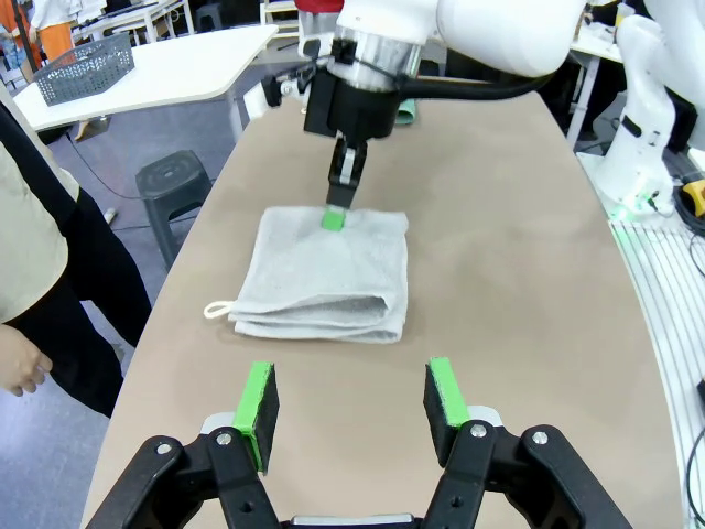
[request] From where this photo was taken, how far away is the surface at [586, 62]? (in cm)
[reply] The surface at [586, 62] sits about 155.3 centimeters away.
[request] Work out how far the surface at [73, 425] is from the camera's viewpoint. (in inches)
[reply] Roughly 46.5 inches.
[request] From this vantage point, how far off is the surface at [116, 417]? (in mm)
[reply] Roughly 348 millimeters from the viewpoint.
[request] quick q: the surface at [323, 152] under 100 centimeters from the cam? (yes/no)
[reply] yes
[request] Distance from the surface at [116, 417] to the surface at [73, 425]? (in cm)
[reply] Estimated: 124.2 centimeters.
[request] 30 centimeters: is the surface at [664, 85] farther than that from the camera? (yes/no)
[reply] yes
